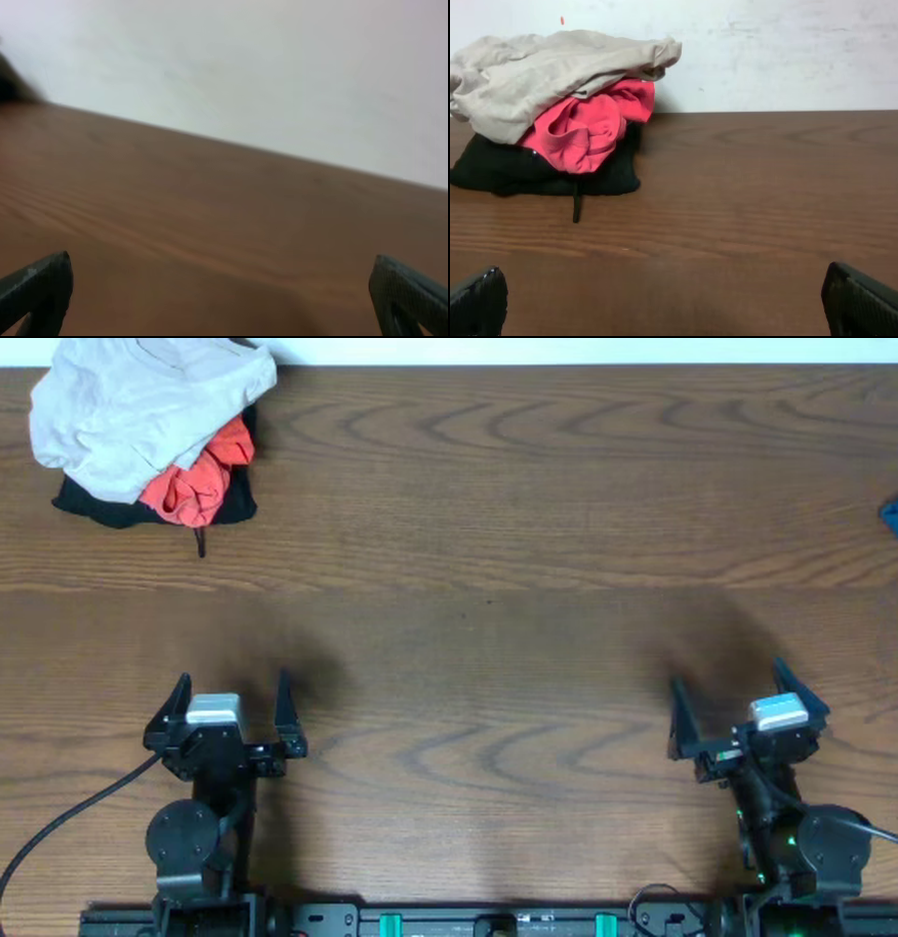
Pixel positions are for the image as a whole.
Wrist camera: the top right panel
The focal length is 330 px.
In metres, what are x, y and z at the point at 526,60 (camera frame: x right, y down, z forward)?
(-0.170, -0.123, 0.372)

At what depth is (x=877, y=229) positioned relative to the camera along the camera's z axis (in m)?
0.352

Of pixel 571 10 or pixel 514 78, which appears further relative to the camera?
pixel 571 10

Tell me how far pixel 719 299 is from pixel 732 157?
9.36 inches

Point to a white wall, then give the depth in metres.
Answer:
(789, 40), 0.551 metres

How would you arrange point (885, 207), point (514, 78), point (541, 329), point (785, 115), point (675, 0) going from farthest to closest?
point (785, 115)
point (675, 0)
point (885, 207)
point (514, 78)
point (541, 329)

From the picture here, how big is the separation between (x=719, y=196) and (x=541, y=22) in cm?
41.5

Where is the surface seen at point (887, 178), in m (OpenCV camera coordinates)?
(0.267, 0.013, 0.429)

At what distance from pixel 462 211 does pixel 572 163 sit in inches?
6.41

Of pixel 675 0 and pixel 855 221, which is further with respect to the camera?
pixel 675 0

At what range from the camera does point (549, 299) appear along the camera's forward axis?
0.283m

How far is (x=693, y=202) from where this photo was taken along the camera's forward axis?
1.298ft

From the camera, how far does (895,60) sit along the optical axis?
1.854 ft

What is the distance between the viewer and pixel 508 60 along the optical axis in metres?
0.392

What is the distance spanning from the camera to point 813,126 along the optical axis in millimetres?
558

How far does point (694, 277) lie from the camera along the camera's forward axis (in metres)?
0.303

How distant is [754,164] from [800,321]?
0.234 meters

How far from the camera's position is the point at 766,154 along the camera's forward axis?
0.483 m
